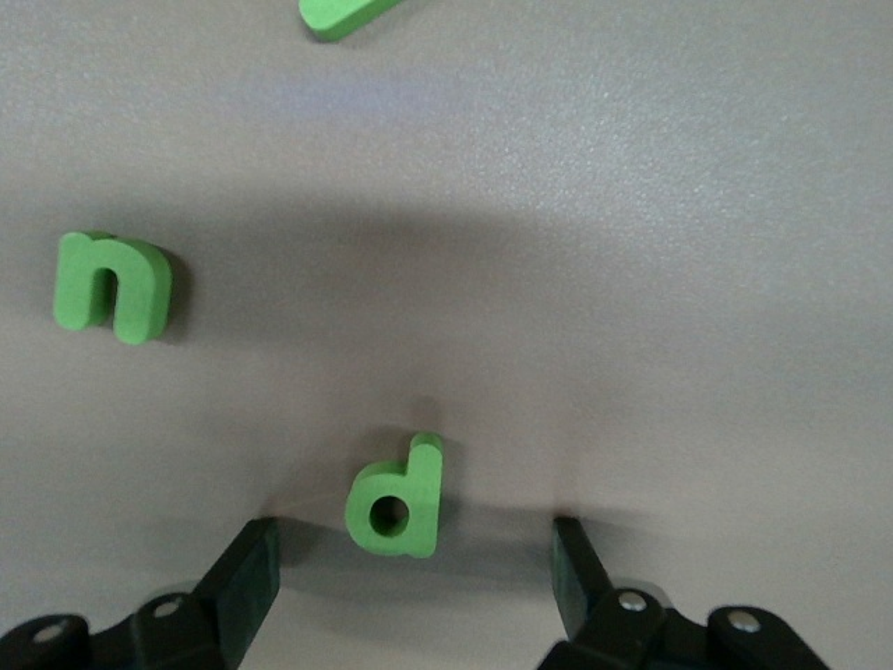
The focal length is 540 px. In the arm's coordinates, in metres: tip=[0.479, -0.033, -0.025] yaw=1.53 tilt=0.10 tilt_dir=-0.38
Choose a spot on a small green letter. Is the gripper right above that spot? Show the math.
Small green letter: pixel (385, 485)
Where the gripper would land: (413, 533)
Gap right in the image ≈ -0.004 m
Gap up in the image ≈ 0.029 m
Image right, in the arm's axes = (cos(yaw), sin(yaw)) = (cos(1.53), sin(1.53)) = (0.041, 0.999)
Image up, in the arm's axes = (-sin(yaw), cos(yaw)) = (-0.999, 0.041)
Move = gap right × image right + gap up × image up = -0.004 × (0.041, 0.999) + 0.029 × (-0.999, 0.041) = (-0.029, -0.003) m
Goal = tip + move = (0.479, -0.033) + (-0.029, -0.003) = (0.450, -0.036) m
Length of the move = √((-0.029)² + (-0.003)²) = 0.029 m
Lined up (within 0.02 m)? 0.029 ≥ 0.02, so no
